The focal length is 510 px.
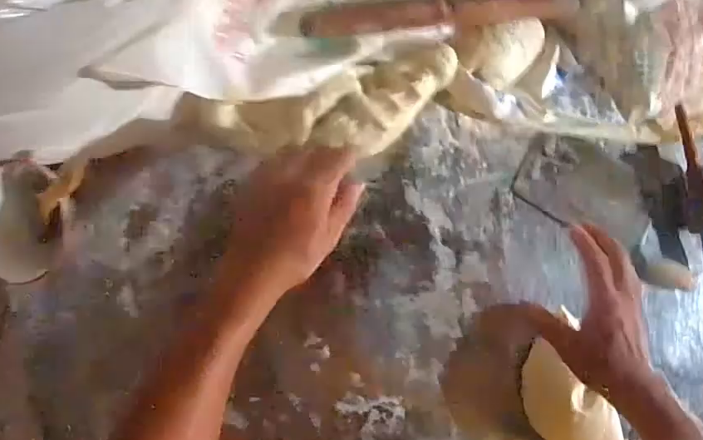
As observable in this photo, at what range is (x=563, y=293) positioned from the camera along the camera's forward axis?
56.0 centimetres

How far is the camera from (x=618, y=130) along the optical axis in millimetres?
561

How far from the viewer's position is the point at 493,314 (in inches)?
21.88

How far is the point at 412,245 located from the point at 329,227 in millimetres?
166

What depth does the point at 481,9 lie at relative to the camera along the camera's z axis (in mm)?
481

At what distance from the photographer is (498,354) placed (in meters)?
0.56

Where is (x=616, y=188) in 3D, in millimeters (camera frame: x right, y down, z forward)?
(325, -37, 567)

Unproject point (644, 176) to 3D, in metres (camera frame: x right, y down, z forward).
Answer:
(0.368, -0.053, 0.567)

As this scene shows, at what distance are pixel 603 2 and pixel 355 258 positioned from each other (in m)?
0.41

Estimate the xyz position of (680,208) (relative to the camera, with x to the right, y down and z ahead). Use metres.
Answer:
(0.427, -0.011, 0.566)

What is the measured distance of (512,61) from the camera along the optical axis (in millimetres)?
515

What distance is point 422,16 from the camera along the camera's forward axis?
1.539 feet

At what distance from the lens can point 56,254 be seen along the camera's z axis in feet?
1.57

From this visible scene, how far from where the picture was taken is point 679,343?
0.57m

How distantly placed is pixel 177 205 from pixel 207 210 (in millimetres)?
37
